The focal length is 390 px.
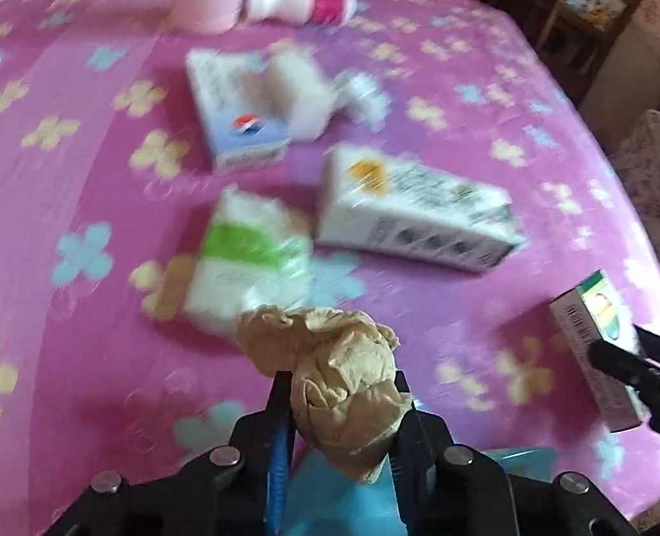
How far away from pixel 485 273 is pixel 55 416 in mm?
260

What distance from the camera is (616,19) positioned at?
3.313 feet

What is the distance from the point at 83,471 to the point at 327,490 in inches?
4.19

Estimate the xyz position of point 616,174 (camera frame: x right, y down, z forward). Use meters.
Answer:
(0.833, -0.282, 0.891)

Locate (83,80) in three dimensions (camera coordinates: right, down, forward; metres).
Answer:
(-0.198, -0.153, 0.241)

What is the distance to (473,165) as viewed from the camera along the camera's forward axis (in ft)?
0.996

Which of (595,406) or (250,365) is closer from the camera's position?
(250,365)

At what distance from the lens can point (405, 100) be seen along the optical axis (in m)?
0.327

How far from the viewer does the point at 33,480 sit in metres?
0.116

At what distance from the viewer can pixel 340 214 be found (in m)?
0.197

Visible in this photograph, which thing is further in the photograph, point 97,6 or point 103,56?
point 97,6

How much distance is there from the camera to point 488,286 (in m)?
0.240

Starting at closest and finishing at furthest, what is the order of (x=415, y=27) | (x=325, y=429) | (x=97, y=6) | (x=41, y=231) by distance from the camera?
(x=325, y=429) → (x=41, y=231) → (x=97, y=6) → (x=415, y=27)

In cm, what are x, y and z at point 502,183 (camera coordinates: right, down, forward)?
(14.7, -7.3, 30.5)

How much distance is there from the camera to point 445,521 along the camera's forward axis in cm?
6.2

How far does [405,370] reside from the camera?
194 millimetres

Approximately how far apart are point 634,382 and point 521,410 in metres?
0.072

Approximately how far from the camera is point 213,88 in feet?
0.777

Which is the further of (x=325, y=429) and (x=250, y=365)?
(x=250, y=365)

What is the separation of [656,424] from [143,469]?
0.248 m

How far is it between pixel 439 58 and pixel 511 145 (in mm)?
151

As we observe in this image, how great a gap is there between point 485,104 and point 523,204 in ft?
0.483

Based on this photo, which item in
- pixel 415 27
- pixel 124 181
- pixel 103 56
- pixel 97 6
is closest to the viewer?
pixel 124 181
